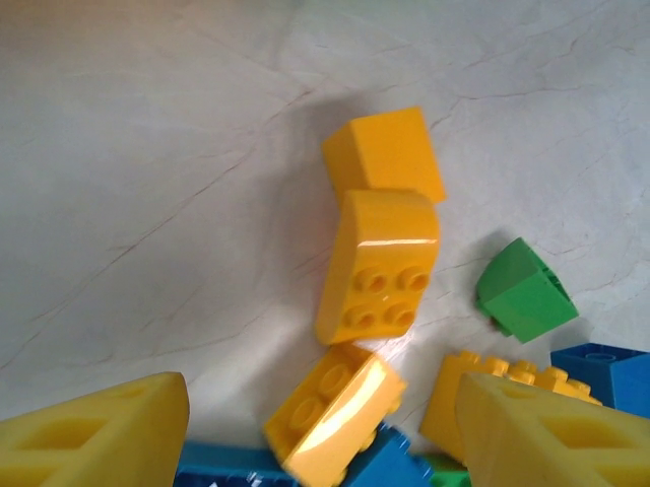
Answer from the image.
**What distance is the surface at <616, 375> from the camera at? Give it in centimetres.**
18.5 cm.

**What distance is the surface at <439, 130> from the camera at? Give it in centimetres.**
19.5 cm.

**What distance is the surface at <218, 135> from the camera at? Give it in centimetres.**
15.7 cm.

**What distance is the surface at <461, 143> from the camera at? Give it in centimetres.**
19.9 cm.

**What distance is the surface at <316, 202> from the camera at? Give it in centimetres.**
17.0 cm.

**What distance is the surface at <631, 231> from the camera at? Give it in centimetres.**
24.0 cm.

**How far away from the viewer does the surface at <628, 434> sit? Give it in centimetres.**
6.3 cm.

